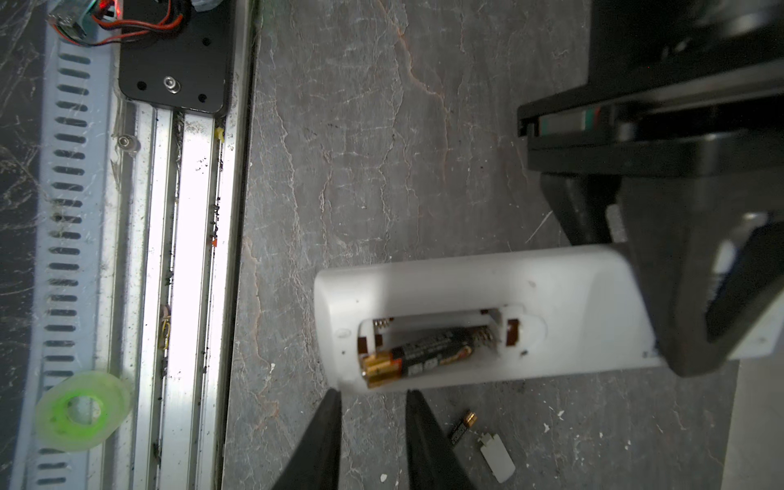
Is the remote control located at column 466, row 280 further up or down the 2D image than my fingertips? Up
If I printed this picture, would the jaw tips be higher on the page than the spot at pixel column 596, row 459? Yes
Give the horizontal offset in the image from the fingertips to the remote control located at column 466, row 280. 3.4 centimetres right
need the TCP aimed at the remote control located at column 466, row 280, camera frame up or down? Up
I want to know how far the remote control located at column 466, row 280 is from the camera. 9.7 centimetres
